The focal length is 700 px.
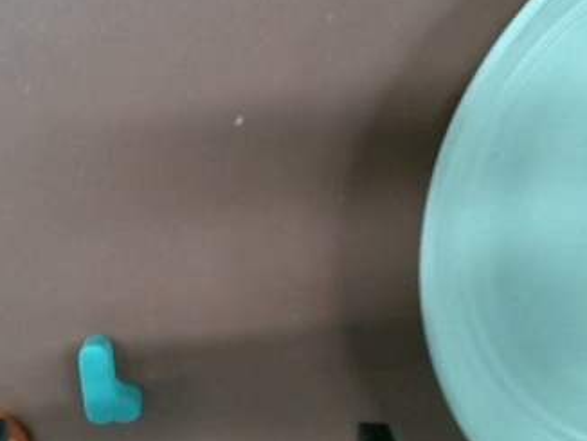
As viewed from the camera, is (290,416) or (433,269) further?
(290,416)

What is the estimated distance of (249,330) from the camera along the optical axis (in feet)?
0.700

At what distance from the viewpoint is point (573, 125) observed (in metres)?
0.206

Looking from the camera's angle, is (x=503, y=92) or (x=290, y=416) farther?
(x=290, y=416)

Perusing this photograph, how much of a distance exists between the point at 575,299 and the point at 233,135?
11.6 centimetres

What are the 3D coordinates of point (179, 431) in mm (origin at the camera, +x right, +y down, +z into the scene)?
(-36, 66, 219)

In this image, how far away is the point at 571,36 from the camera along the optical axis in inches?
7.73

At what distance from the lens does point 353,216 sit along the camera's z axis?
0.684 feet

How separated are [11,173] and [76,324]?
0.049 meters

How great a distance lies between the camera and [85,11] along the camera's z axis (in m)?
0.184

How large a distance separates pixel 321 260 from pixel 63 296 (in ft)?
0.254

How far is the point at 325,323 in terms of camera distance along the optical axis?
0.216 m

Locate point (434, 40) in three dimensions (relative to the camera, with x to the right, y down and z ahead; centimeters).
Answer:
(4.0, -5.1, 19.9)

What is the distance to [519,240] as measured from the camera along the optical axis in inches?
8.32

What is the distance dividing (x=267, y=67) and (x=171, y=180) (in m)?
0.042

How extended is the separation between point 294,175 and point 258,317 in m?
0.045

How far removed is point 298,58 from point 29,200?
0.284 ft

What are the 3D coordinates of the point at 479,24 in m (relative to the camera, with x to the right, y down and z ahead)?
(0.052, -0.056, 0.200)

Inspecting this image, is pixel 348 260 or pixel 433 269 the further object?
pixel 348 260

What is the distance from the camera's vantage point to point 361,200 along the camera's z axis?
0.208 metres

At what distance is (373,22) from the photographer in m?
0.196
